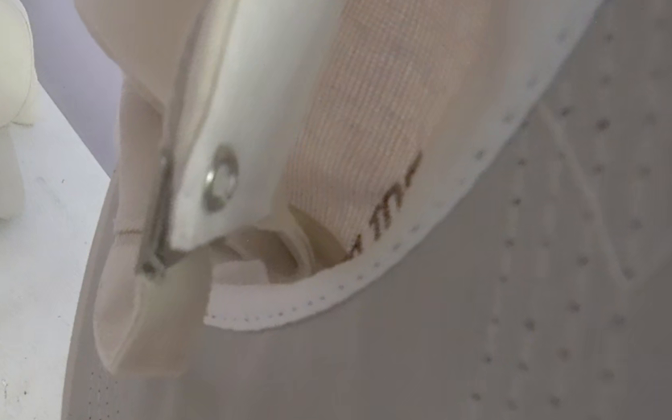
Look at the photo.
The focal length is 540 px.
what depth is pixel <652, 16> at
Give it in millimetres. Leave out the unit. 71
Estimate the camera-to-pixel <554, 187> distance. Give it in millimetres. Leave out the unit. 75
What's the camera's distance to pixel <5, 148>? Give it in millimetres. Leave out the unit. 410
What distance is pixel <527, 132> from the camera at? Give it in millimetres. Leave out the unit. 77
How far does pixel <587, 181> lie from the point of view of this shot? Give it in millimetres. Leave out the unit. 73
